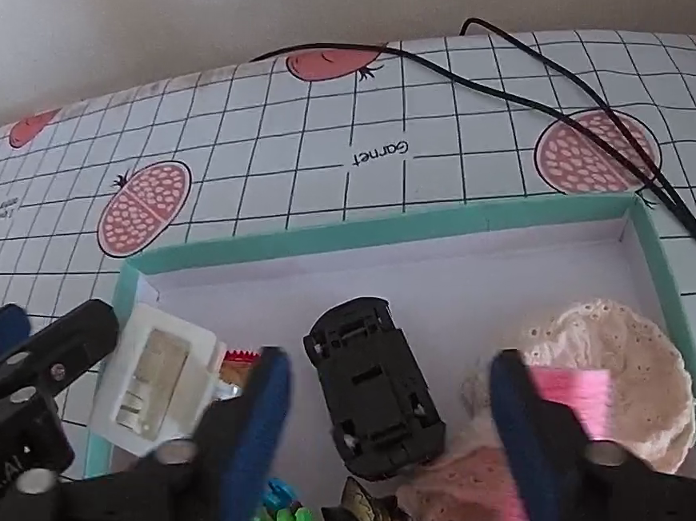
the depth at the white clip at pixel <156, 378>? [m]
approximately 0.149 metres

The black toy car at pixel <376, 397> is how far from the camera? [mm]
approximately 157 millimetres

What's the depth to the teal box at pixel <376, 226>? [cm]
approximately 20.0 centimetres

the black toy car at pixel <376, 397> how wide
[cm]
approximately 3.4 centimetres

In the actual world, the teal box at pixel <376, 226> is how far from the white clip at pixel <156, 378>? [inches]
approximately 4.1 inches

